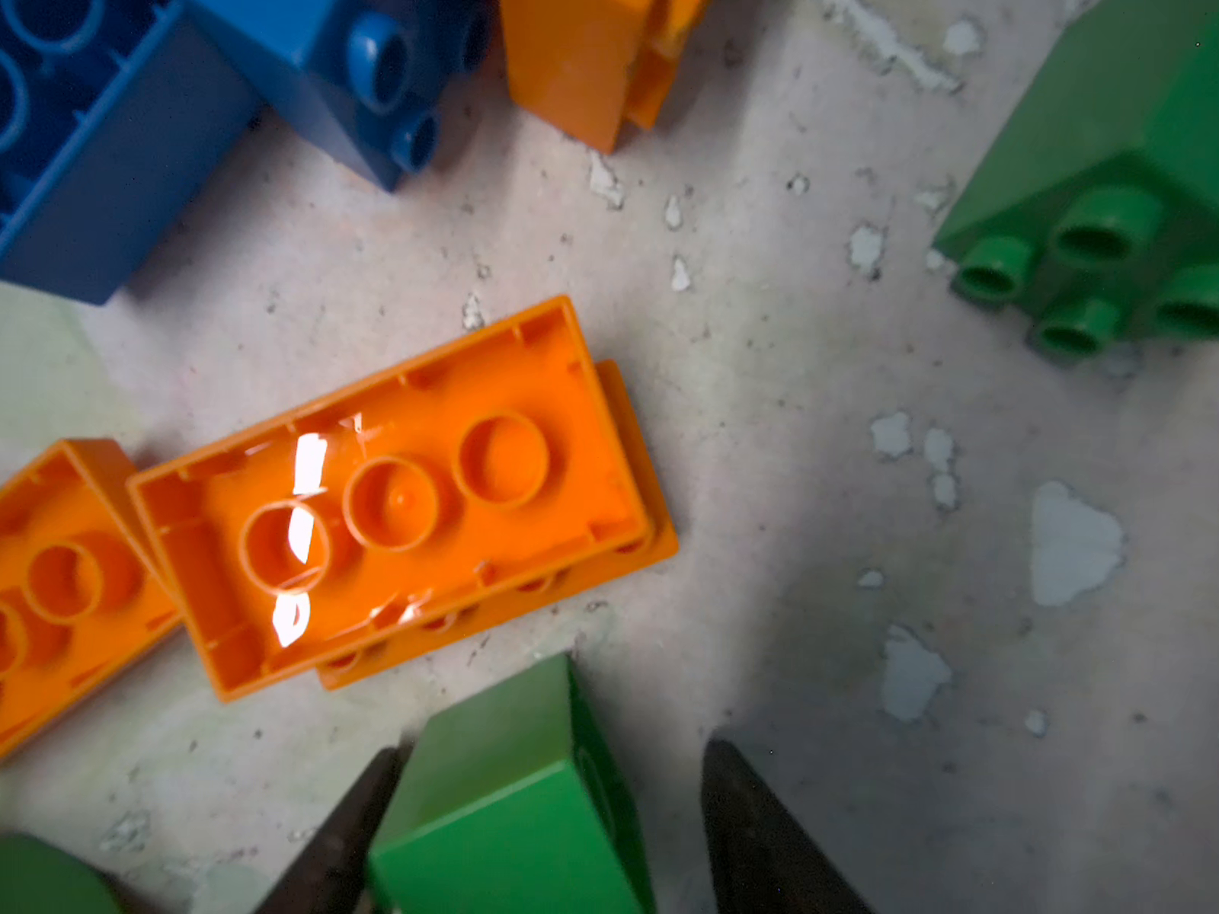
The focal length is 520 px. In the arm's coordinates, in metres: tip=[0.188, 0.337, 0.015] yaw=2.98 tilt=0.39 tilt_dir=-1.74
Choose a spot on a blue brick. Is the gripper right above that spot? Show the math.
Blue brick: pixel (49, 122)
Going straight down, the gripper lands at: (541, 770)
Gap right in the image: about -0.069 m
Gap up in the image: about 0.099 m
Image right, in the arm's axes = (cos(yaw), sin(yaw)) = (cos(2.98), sin(2.98)) = (-0.987, 0.161)
Image up, in the arm's axes = (-sin(yaw), cos(yaw)) = (-0.161, -0.987)
Move = gap right * image right + gap up * image up = -0.069 * (-0.987, 0.161) + 0.099 * (-0.161, -0.987) = (0.052, -0.109) m
Target = tip + move = (0.188, 0.337) + (0.052, -0.109) = (0.240, 0.228) m
Distance to move = sqrt(0.052^2 + (-0.109)^2) = 0.121 m
Lined up (within 0.02 m)? 0.121 >= 0.02, so no
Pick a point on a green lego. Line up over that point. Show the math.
Green lego: pixel (1106, 223)
Going straight down, the gripper lands at: (541, 770)
Gap right in the image: about 0.070 m
Gap up in the image: about 0.082 m
Image right, in the arm's axes = (cos(yaw), sin(yaw)) = (cos(2.98), sin(2.98)) = (-0.987, 0.161)
Image up, in the arm's axes = (-sin(yaw), cos(yaw)) = (-0.161, -0.987)
Move = gap right * image right + gap up * image up = 0.070 * (-0.987, 0.161) + 0.082 * (-0.161, -0.987) = (-0.082, -0.070) m
Target = tip + move = (0.188, 0.337) + (-0.082, -0.070) = (0.106, 0.267) m
Distance to move = sqrt((-0.082)^2 + (-0.070)^2) = 0.108 m
Lined up before moving (within 0.02 m)? 0.108 >= 0.02, so no
